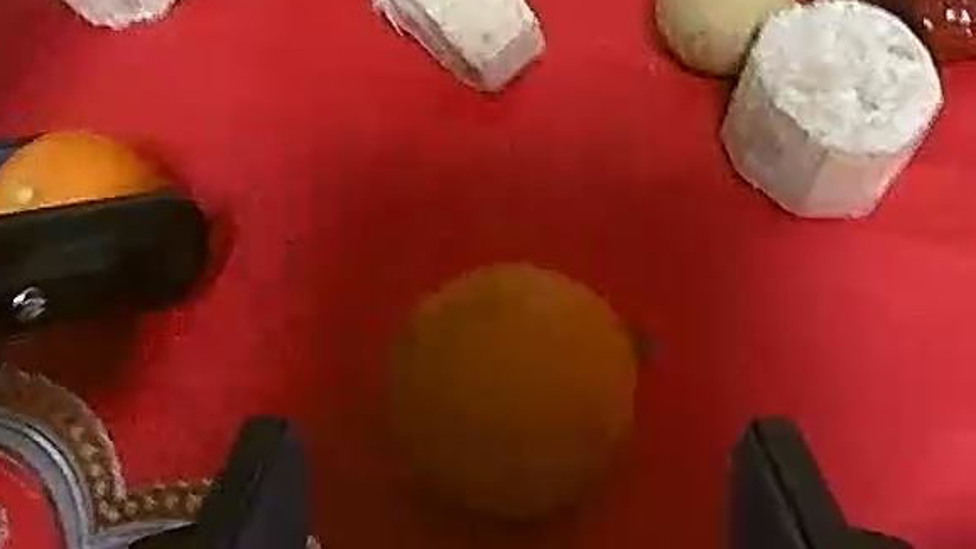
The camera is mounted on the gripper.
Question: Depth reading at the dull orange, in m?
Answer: about 0.126 m

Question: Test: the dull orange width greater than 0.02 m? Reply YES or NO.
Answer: YES

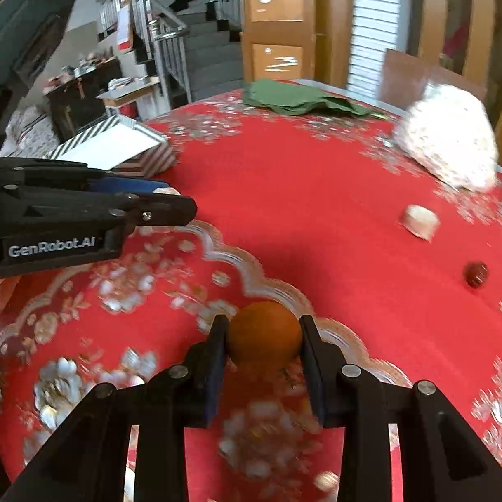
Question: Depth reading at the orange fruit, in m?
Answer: about 0.101 m

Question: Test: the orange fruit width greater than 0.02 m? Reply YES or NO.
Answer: YES

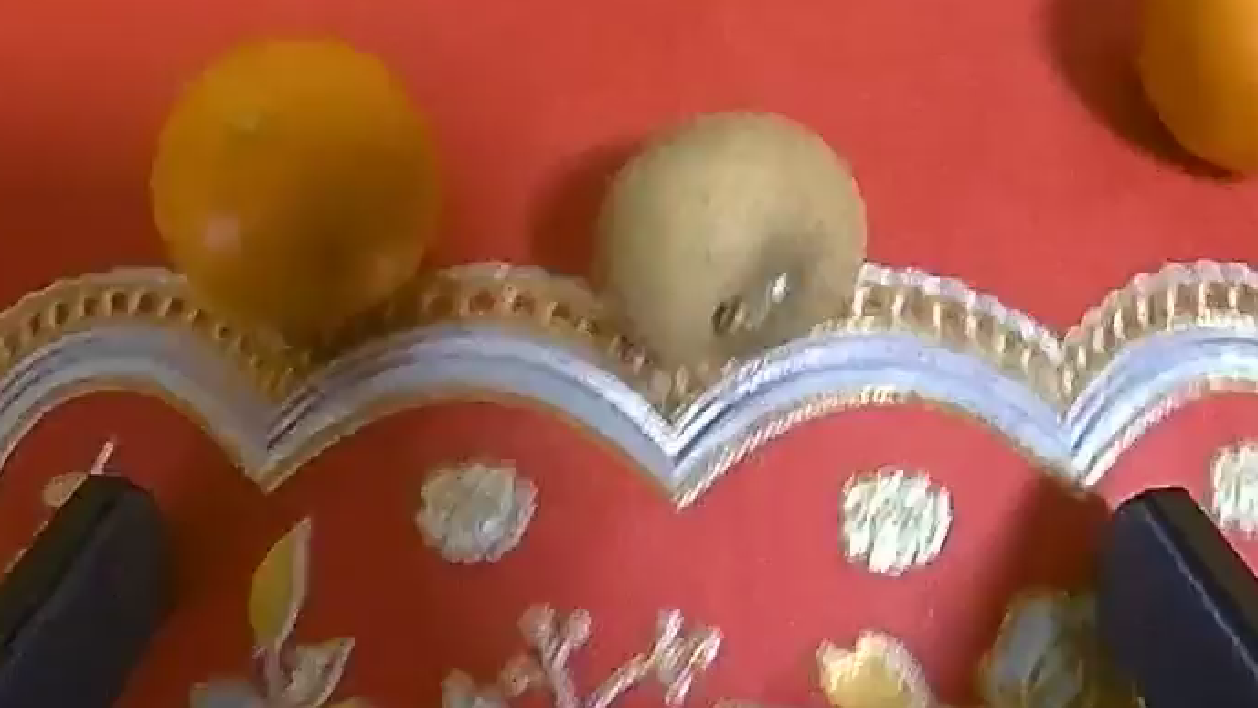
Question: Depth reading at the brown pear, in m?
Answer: about 0.108 m

